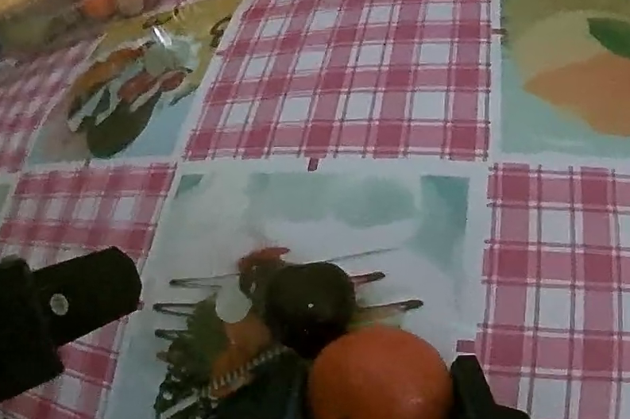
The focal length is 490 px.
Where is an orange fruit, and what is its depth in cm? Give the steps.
Position in the image: (377, 385)
Endpoints: (309, 411), (451, 388)
Span in the image = sqrt((451 - 309)^2 + (411 - 388)^2) = 144 px
Actual span ≈ 3.3 cm
Distance from the camera = focal length * actual span / span in the image = 490 * 3.3 / 144 = 11.2 cm
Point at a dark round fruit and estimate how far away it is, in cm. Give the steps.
Position in the image: (311, 302)
Endpoints: (283, 343), (333, 264)
Span in the image = sqrt((333 - 283)^2 + (343 - 264)^2) = 93 px
Actual span ≈ 2.7 cm
Distance from the camera = focal length * actual span / span in the image = 490 * 2.7 / 93 = 14.2 cm
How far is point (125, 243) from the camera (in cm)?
17.9
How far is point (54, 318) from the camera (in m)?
0.094
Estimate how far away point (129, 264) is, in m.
0.123
